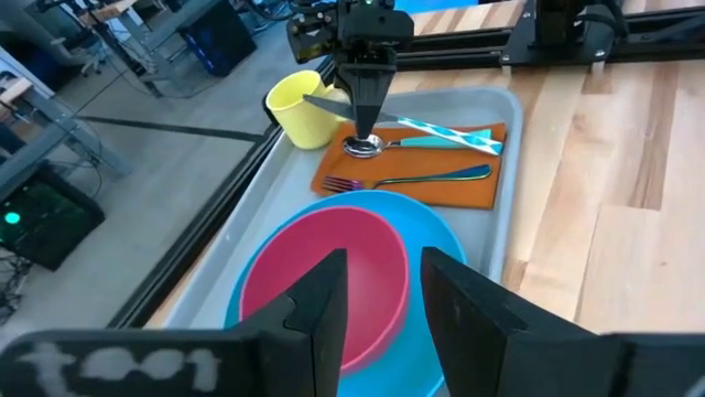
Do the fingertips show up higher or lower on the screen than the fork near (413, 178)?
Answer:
Lower.
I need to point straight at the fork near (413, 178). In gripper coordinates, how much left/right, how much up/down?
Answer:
Right: 0.058 m, down: 0.063 m.
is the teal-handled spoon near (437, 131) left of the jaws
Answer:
No.
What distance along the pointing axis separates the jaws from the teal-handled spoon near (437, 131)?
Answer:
0.343 m.
